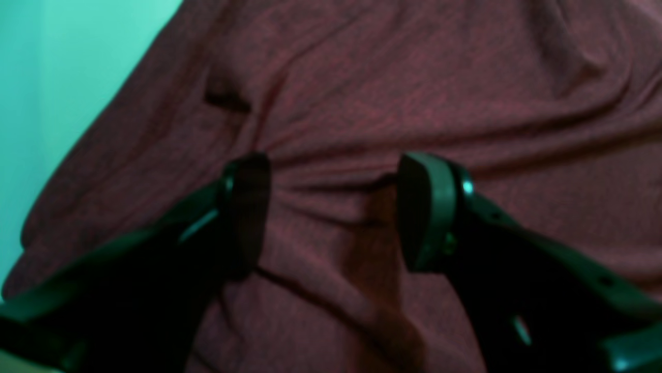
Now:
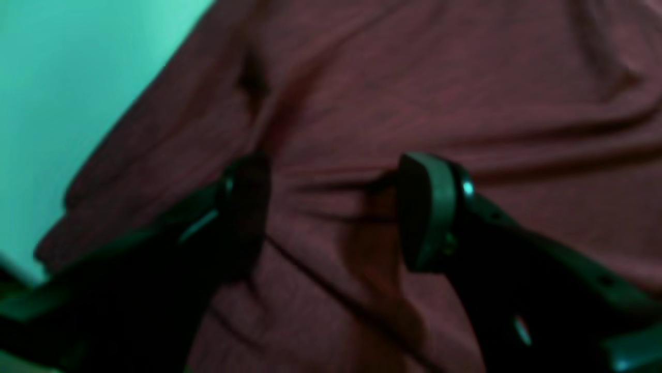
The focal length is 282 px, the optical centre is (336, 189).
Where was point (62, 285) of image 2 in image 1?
on the gripper
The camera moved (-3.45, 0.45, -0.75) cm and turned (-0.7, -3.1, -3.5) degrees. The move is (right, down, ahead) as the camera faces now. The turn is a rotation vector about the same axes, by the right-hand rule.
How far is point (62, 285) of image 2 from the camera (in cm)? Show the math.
Match in image 1: it moves with the camera, so can't triangulate
Depth by eye: about 4.8 cm
